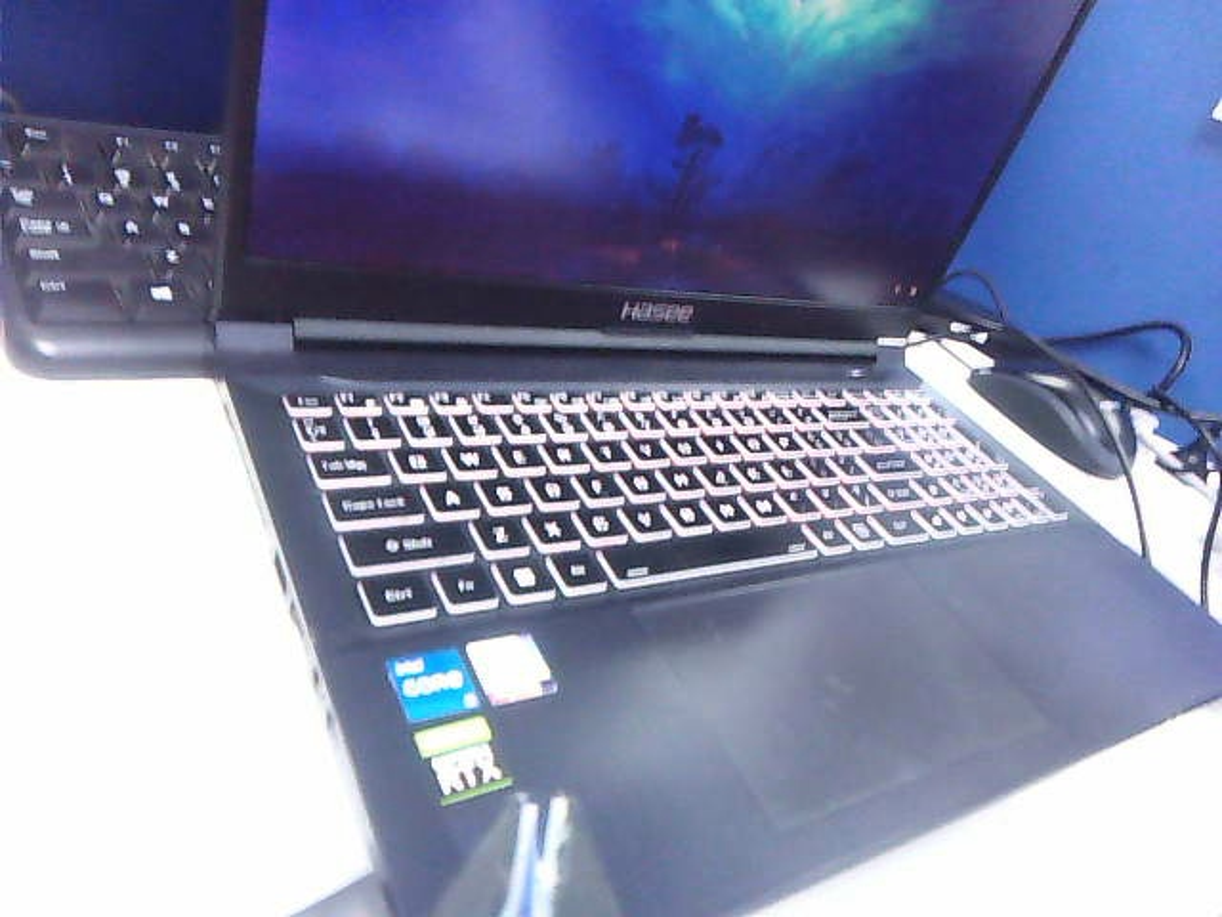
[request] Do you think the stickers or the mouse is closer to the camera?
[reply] The stickers
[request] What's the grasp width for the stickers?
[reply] 1.9 centimetres
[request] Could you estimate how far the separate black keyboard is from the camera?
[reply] 33.3 centimetres
